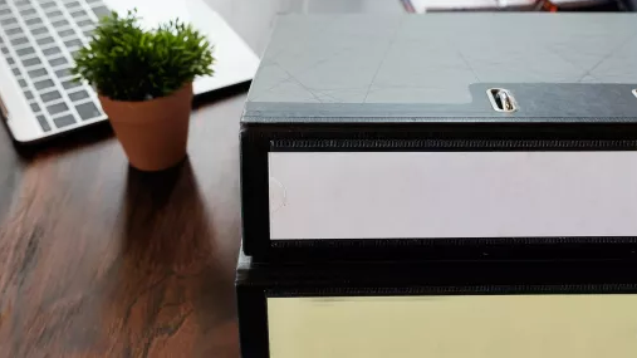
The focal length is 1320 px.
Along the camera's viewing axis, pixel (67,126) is 128 cm out.
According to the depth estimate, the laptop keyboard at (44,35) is 142 cm from the camera.
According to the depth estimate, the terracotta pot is 121 cm from the camera.
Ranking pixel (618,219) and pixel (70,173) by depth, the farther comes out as pixel (70,173).
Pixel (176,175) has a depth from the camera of 125 cm.
